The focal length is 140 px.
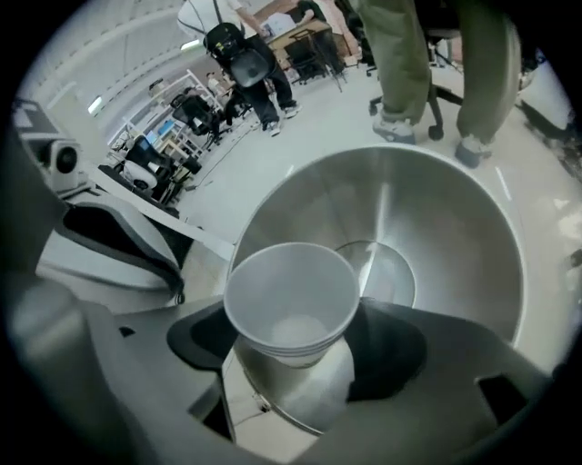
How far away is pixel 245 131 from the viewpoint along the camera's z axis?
1663 mm

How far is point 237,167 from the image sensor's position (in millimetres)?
1062

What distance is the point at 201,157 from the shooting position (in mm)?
2539

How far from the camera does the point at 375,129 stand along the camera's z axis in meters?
0.50

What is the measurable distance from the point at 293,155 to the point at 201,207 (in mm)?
907

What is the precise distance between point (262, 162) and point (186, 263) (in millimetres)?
891

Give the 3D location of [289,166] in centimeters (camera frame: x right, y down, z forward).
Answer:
(-0.5, -33.7, 69.3)

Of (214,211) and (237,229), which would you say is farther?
(214,211)

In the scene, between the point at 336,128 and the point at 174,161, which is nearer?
the point at 336,128

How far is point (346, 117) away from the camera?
0.69 meters

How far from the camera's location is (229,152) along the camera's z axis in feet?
4.84

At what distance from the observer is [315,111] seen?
0.94 meters

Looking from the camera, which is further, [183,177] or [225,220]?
[183,177]

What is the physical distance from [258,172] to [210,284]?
71.0 cm

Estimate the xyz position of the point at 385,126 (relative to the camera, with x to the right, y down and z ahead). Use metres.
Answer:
(0.391, -0.427, 0.420)

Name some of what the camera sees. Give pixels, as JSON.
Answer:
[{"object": "round steel trash bin", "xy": [455, 244]}]

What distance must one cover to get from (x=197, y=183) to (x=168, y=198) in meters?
1.43

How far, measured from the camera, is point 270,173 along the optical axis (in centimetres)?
75.5
